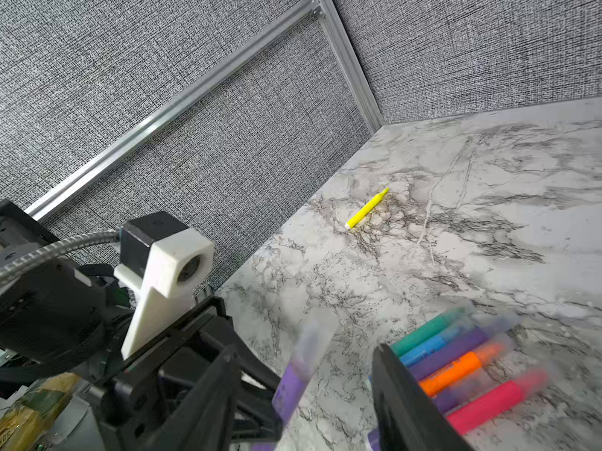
How far does the arm still need to advance before the fingertips are even with the purple pen at pixel 300,365? Report lengths in inches. Digits only.
=> 1.0
How far does the arm still need to advance before the fingertips are even with the pen cap at pixel 501,345? Report lengths in inches. Digits only.
=> 4.1
What up/down adjustment of the end effector, in its own frame, centers it on the purple pen at pixel 300,365? Report lengths in inches. Digits only. Use signs: + is down.
=> 1.4
How big is the sideways gap from the hand to the pen cap at pixel 501,345, and which way? Report lengths in inches. Digits only. Count right as positive.
=> 7.3
how far left or right do the fingers have to go to be in line with the purple pen at pixel 300,365
Report lengths in inches. Digits only. Count right as positive.
=> -0.2
